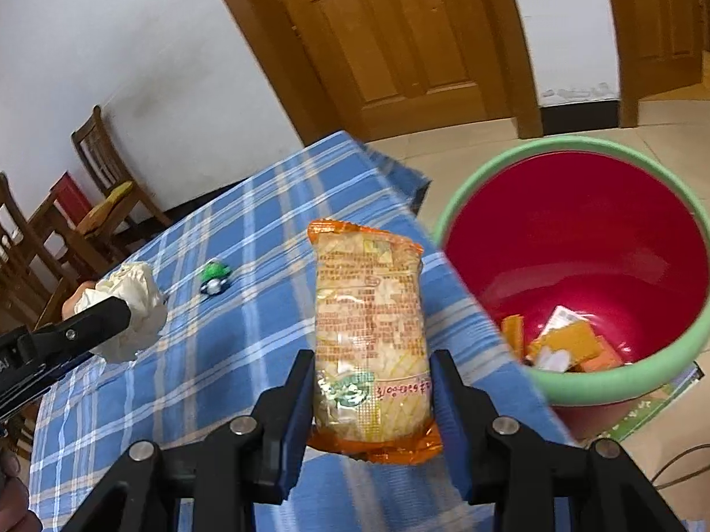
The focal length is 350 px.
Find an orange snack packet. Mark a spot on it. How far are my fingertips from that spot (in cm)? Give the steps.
Where the fingertips would meet: pixel (374, 368), depth ≈ 12.9 cm
Orange snack packet: pixel (372, 391), depth ≈ 10.4 cm
Ahead = object depth − fingertip depth = 10.4 − 12.9 = -2.5 cm
Right of the fingertips ≈ -0.1 cm
Down from the fingertips ≈ 0.0 cm
Total distance = √(ahead² + right² + down²) = √((-2.5)² + (-0.1)² + 0.0²) = 2.5 cm
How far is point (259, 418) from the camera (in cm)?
8.1
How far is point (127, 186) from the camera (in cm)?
148.3
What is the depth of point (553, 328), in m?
0.409
